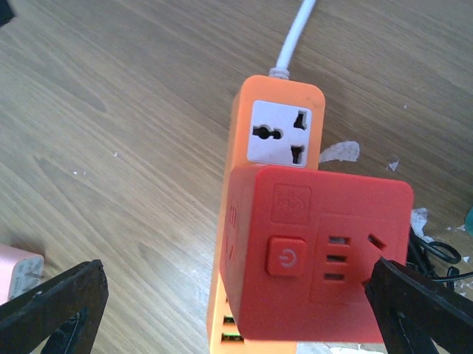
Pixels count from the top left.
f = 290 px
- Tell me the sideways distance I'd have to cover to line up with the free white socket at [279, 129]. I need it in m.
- Right 0.023 metres
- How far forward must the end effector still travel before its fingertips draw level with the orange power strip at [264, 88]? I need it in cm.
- Approx. 9.3 centimetres
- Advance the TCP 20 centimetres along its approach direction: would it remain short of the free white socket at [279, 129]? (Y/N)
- N
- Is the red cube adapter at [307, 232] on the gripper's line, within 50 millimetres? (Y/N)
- Y
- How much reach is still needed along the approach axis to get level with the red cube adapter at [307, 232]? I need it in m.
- Approx. 0.009 metres
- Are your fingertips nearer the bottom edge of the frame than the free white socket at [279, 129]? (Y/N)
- Y
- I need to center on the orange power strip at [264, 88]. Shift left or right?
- Right
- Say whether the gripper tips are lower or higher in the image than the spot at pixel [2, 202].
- Lower
